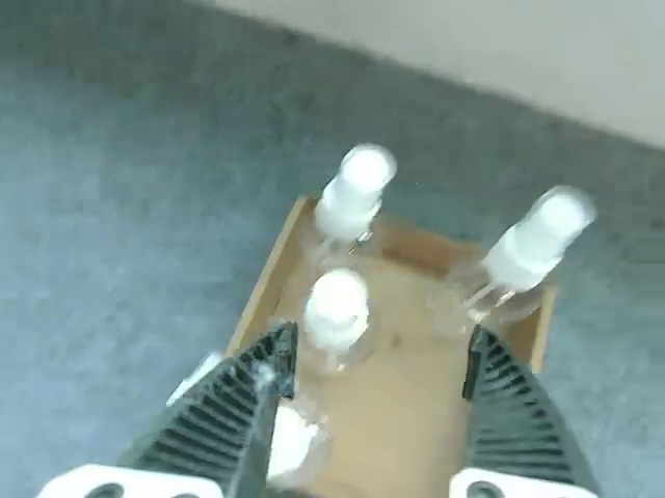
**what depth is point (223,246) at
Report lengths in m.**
0.308 meters.

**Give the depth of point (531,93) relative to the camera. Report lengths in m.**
0.341 meters.

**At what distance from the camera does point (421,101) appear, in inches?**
13.8 inches.

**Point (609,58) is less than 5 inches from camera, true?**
No.

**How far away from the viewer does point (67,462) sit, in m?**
0.264 meters.

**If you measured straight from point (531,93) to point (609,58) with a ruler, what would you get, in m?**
0.058 meters.

